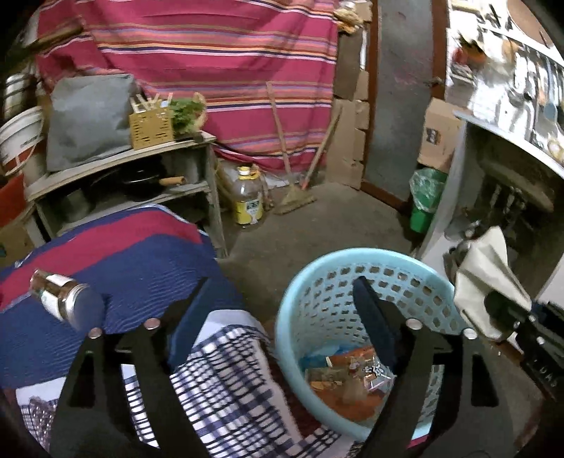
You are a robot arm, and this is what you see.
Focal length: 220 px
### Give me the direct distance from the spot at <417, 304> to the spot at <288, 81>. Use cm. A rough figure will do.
Estimated: 135 cm.

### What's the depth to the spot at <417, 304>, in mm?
The spot at <417, 304> sits about 267 mm away.

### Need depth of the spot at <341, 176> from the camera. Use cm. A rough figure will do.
Somewhere near 167 cm.

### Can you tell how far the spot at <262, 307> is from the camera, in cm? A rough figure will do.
Around 79 cm.

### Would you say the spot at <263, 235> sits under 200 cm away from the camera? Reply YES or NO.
YES

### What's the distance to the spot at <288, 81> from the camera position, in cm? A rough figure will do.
Roughly 115 cm.

